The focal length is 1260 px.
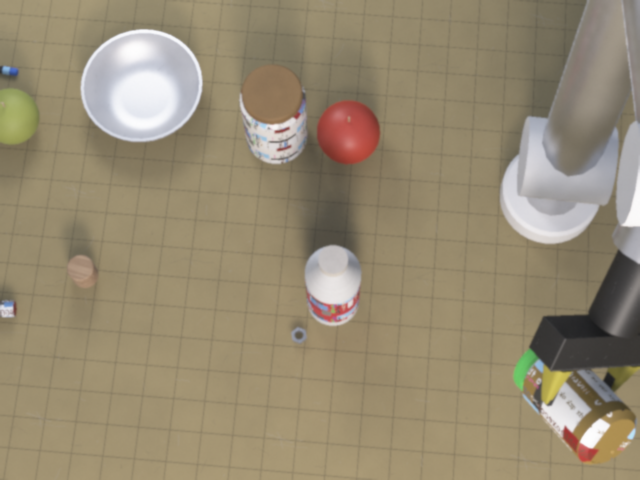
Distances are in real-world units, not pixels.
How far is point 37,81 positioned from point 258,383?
0.457 m

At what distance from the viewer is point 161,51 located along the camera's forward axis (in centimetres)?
150.6

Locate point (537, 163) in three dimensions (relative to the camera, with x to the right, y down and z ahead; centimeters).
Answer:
(22.6, -7.9, 130.5)

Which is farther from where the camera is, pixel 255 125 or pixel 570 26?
pixel 570 26

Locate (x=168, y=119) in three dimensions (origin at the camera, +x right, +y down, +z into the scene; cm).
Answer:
(-17.9, -14.3, 148.9)

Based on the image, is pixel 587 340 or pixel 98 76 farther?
pixel 98 76

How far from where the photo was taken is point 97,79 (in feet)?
4.901

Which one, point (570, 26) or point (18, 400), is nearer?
point (18, 400)

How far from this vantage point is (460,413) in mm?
1390

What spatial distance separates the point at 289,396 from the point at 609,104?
48.2 cm

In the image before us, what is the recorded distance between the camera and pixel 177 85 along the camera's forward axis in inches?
59.20

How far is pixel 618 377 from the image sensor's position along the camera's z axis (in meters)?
1.128

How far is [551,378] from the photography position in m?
1.084

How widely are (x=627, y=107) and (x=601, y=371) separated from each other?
0.322 metres

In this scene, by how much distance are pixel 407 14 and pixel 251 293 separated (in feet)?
1.301

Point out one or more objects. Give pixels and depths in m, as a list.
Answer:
- bowl (141, 86): 1.505 m
- cylinder (82, 271): 1.406 m

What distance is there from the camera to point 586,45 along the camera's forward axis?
1115mm

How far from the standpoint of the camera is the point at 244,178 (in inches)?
58.00
